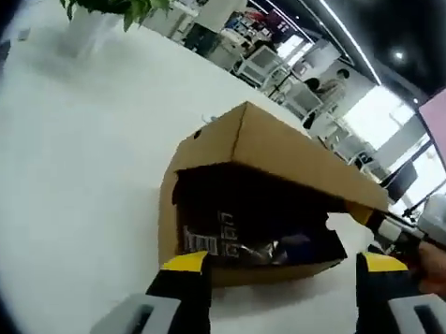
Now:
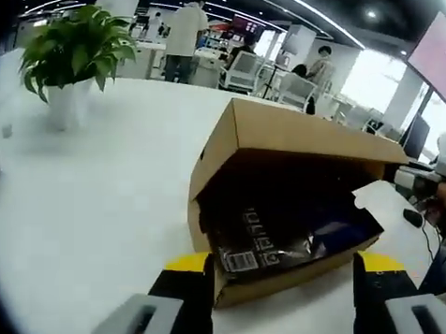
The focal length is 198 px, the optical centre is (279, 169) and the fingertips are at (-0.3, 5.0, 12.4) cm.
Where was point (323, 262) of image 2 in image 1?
[281, 270]
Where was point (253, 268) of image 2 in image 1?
[212, 255]
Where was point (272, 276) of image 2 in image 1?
[228, 268]
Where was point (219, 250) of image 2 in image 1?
[184, 227]
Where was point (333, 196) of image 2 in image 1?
[308, 208]
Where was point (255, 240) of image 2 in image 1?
[222, 228]
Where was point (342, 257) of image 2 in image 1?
[300, 270]
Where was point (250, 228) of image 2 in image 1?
[220, 215]
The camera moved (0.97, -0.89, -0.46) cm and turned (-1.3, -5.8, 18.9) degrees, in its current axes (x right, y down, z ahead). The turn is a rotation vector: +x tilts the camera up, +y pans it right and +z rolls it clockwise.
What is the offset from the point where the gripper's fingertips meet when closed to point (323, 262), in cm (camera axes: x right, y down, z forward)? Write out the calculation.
Same point in image 1: (281, 270)
Lens distortion: too large to triangulate
Depth by eye ≈ 23.7 cm
Right of the camera ≈ 5.8 cm
Down from the camera ≈ 12.4 cm
From the fingertips = (right, down, depth) − fingertips = (5.8, 12.4, 23.7) − (-0.3, 5.0, 12.4) = (6.1, 7.4, 11.3) cm
Would the fingertips close on that exact spot? no
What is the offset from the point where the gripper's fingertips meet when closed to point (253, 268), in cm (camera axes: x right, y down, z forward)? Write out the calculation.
Same point in image 1: (212, 255)
Lens distortion: significant, but it mostly cancels in the depth
With the camera's turn undone = (212, 255) rotated by (1.3, 5.8, -18.9) degrees = (263, 261)
Disparity in x = 263 − 253 = 10 px
Pixels from centre = 263 − 279 = -16 px
Depth = (focal length × move right − pixels from centre × move ahead) ÷ disparity = (198 × 0.97 − (-16) × (-0.46)) ÷ 10 = (192.06 − 7.36) ÷ 10 = 184.7 ÷ 10 = 18.5 cm
Right of the camera ≈ -2.7 cm
Down from the camera ≈ 10.3 cm
From the fingertips = (right, down, depth) − fingertips = (-2.7, 10.3, 18.5) − (-0.3, 5.0, 12.4) = (-2.4, 5.3, 6.1) cm
Would the fingertips close on that exact spot? no
